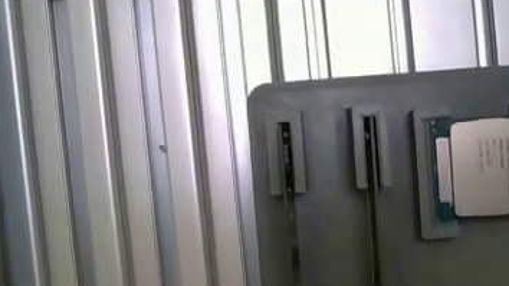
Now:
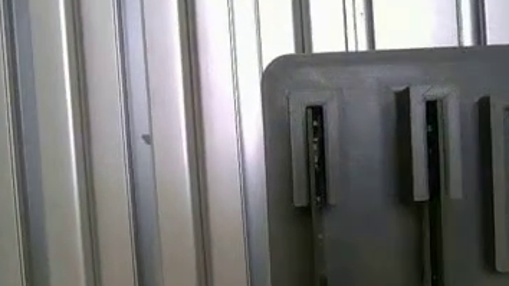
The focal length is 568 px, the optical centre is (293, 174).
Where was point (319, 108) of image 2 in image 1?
[287, 124]
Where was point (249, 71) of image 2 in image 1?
[238, 96]
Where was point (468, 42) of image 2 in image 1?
[402, 67]
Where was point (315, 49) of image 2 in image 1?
[286, 78]
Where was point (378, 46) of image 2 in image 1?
[333, 74]
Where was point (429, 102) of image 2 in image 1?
[365, 117]
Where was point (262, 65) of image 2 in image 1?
[247, 92]
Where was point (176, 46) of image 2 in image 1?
[182, 79]
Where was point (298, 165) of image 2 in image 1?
[273, 166]
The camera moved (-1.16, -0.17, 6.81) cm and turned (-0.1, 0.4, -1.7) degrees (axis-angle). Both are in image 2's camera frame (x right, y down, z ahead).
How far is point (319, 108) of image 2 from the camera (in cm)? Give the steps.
Same point in image 1: (287, 124)
Lens distortion: small
Corrected for the turn = (287, 124) rotated by (0.1, -0.4, 1.7) degrees = (285, 123)
Parallax in x = 285 − 319 = -34 px
Pixels from centre = 285 − 293 = -8 px
Depth = (focal length × move right − pixels from centre × move ahead) / parallax = (568 × (-1.16) − (-8) × 6.81) / (-34) = (-658.88 − (-54.48)) / (-34) = -604.4 / (-34) = 17.8 cm
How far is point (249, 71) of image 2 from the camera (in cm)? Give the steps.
Same point in image 1: (238, 96)
Lens distortion: small
Corrected for the turn = (238, 96) rotated by (0.1, -0.4, 1.7) degrees = (236, 93)
Parallax in y = 93 − 71 = 22 px
Pixels from centre = 93 − 174 = -81 px
Depth = (focal length × move down − pixels from centre × move ahead) / parallax = (568 × (-0.17) − (-81) × 6.81) / 22 = (-96.56 − (-551.61)) / 22 = 455.05 / 22 = 20.7 cm
